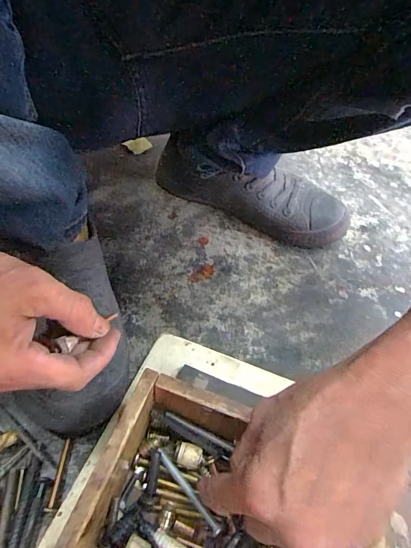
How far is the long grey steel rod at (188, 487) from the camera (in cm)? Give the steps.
Endpoints: (158, 449), (219, 533)
True span ≈ 7.1 cm
Span in pixels = √((219 − 158)² + (533 − 449)²) = 104 px
Focal length ≈ 380 px
Depth = focal length × true span ÷ span in pixels = 380 × 7.1 ÷ 104 = 25.9 cm
